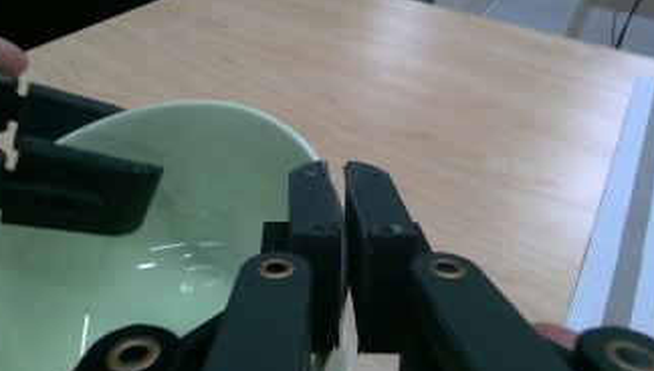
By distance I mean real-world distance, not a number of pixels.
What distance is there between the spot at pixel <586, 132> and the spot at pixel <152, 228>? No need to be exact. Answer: Approx. 0.32 m
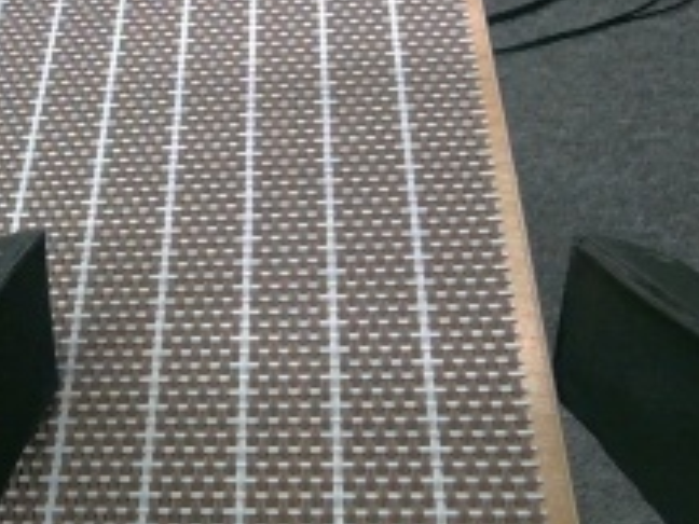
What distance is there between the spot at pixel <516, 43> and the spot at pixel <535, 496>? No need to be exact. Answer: Approx. 0.96 m
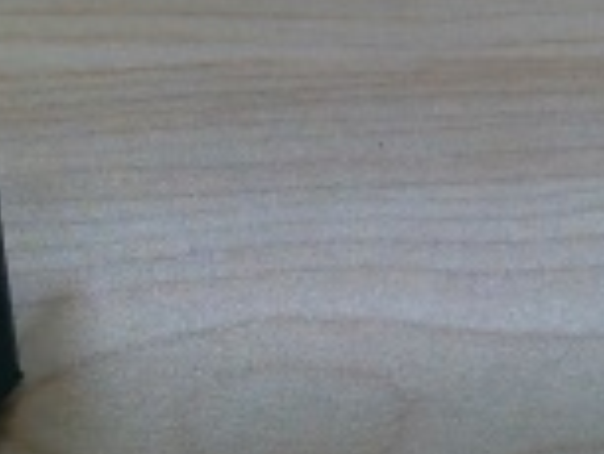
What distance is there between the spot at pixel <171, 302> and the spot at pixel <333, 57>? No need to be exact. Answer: Approx. 0.04 m
